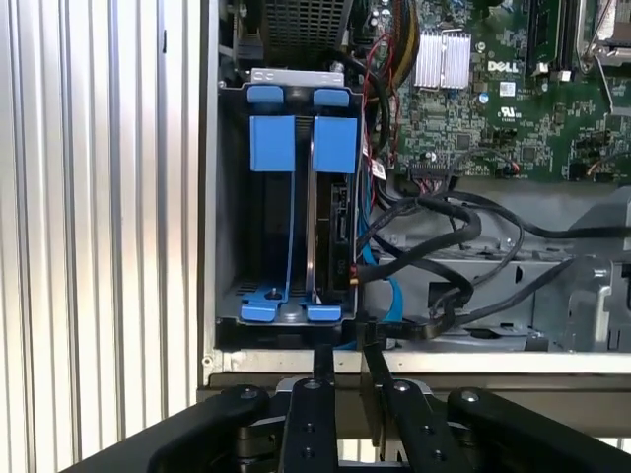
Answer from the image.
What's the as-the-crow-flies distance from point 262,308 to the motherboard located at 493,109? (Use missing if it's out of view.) Approximately 26 centimeters
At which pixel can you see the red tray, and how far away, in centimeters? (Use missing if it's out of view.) missing
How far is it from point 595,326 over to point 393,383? Approximately 15 centimeters
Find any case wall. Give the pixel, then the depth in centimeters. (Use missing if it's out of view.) 473,364, 19 centimeters
